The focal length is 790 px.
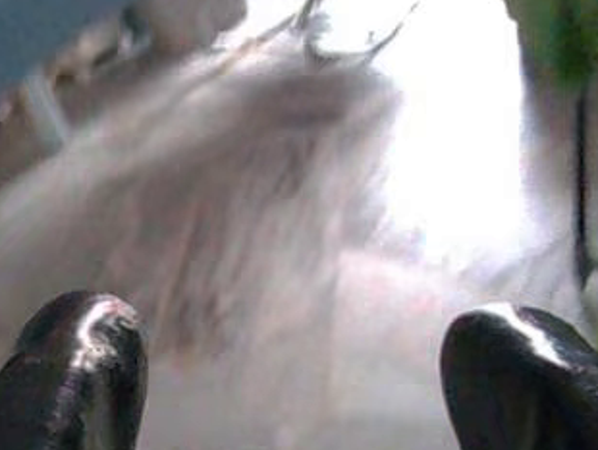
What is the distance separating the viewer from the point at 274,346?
46.96 inches

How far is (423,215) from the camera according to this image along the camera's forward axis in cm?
139.4

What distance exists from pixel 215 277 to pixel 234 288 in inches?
2.23

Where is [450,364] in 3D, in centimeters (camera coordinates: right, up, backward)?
(2.0, -1.9, -10.4)

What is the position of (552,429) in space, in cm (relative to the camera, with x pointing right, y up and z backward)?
(2.4, -1.9, -7.3)

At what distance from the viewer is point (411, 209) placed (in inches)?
55.63

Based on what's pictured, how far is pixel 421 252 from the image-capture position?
51.46 inches

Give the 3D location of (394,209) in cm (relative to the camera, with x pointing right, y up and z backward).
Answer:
(17.1, 2.5, -142.5)

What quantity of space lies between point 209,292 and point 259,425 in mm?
336

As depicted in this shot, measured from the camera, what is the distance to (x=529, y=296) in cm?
116.4

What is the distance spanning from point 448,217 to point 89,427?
1331 millimetres

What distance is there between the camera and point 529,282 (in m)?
1.188

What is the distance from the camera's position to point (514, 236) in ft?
4.223

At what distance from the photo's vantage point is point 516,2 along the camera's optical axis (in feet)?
1.572

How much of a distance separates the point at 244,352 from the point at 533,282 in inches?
17.59

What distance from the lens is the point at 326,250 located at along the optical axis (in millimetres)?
1369
